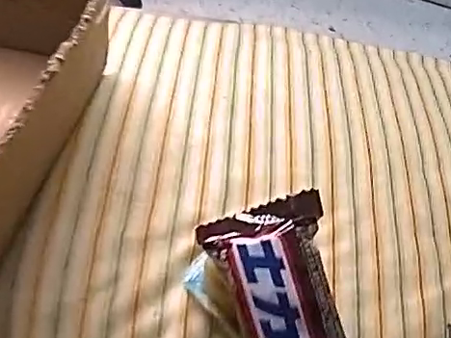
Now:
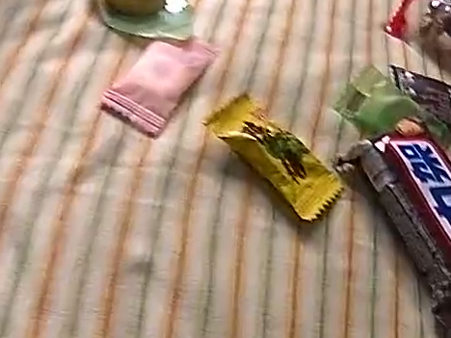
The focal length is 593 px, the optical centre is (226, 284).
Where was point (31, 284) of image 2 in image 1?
out of view
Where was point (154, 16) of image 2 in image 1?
hidden
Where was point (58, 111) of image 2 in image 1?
out of view
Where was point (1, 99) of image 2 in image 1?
out of view
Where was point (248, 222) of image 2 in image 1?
out of view
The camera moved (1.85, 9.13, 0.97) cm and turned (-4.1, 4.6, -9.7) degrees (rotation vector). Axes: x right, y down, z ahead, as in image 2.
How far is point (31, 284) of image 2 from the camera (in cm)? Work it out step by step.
In image 1: out of view, so can't triangulate
Estimated depth ≈ 15.4 cm
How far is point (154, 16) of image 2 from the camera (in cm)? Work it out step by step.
In image 1: hidden, so can't triangulate
Estimated depth ≈ 20.5 cm
